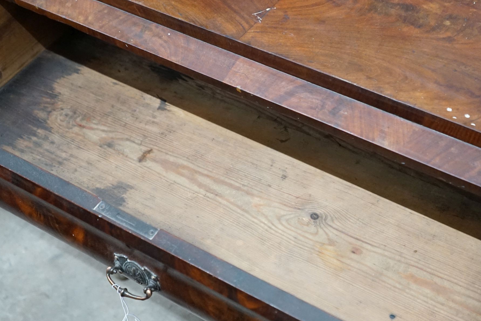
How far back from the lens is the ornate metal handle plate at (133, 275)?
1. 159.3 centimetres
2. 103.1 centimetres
2. 103.1 centimetres
